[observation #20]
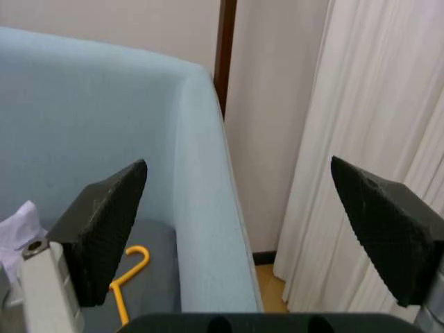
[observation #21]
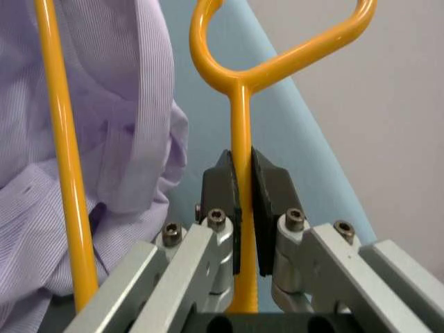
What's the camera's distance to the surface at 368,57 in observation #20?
65.3 cm

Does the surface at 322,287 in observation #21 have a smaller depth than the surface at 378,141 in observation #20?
yes

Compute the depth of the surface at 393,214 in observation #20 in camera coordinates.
8.2 cm

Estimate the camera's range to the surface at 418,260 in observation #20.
7.3 cm

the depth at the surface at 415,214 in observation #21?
56.8 cm

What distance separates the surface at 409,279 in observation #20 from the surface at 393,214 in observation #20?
1.7 cm

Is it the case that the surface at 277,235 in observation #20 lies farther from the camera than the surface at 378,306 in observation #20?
yes

